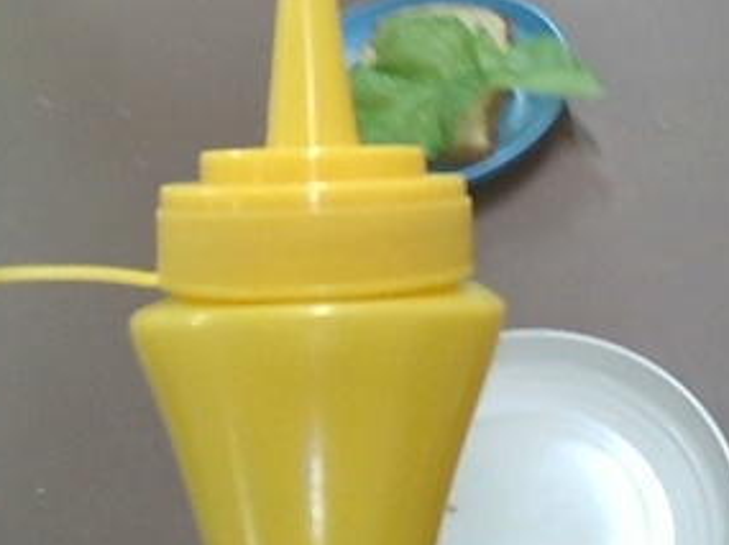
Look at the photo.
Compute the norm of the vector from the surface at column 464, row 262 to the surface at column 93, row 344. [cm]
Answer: 51.1 centimetres
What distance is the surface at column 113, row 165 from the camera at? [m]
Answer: 0.701 metres
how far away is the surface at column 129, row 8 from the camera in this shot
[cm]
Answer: 82.7 centimetres
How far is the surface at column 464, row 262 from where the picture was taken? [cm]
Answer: 12.0 centimetres
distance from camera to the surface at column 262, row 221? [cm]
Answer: 11.1 centimetres
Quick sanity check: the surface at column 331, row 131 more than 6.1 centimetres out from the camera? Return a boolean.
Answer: True
